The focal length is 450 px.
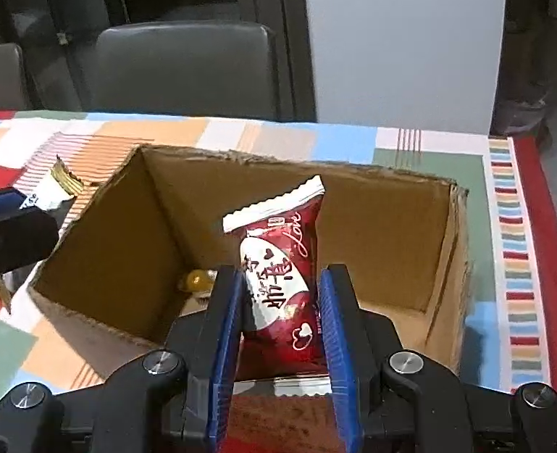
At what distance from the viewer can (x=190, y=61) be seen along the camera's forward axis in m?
0.670

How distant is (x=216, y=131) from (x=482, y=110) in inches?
40.74

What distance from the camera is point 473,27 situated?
3.627 ft

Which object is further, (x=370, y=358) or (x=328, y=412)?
(x=328, y=412)

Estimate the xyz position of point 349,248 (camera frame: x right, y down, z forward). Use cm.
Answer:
(5.2, 1.7, 32.4)

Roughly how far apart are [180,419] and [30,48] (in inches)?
84.55

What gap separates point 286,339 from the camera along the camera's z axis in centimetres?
11.6

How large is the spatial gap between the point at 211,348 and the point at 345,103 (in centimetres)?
141.3

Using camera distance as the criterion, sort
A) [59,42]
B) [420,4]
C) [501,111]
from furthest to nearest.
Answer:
[59,42], [501,111], [420,4]

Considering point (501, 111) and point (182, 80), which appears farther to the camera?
point (501, 111)

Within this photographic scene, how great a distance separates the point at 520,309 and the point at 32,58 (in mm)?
2118

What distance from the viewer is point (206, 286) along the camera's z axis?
386mm

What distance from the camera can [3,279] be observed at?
140mm

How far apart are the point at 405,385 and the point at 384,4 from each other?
1276mm

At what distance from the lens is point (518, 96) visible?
1.454 m

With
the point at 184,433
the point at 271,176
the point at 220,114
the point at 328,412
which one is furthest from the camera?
the point at 220,114

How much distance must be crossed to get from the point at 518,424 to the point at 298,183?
23.9cm

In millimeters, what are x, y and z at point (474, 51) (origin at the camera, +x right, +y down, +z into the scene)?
(584, -500, 1159)

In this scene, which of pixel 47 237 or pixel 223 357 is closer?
pixel 223 357

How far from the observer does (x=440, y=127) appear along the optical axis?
1378 millimetres

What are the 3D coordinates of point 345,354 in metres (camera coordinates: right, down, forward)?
(0.013, 0.026, 0.086)

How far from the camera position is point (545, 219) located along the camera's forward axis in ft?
1.338

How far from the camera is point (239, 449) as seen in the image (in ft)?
0.987
